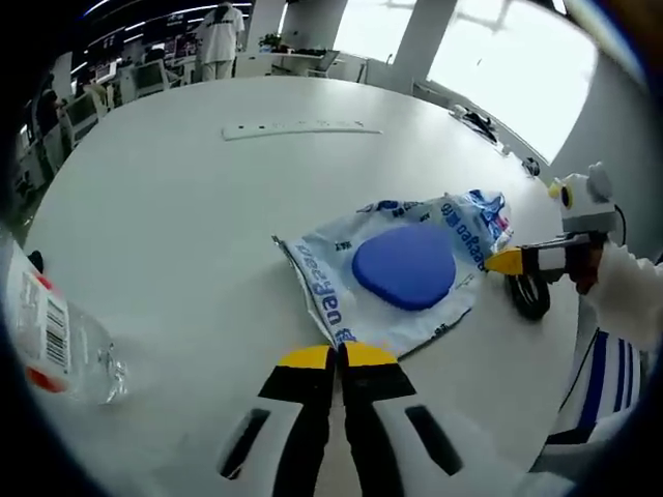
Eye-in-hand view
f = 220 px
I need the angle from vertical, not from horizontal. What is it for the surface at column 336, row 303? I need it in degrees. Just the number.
69

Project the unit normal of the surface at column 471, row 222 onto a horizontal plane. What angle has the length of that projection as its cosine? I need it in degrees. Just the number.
65

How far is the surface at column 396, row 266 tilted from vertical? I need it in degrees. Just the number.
89

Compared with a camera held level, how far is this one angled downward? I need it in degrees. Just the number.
51

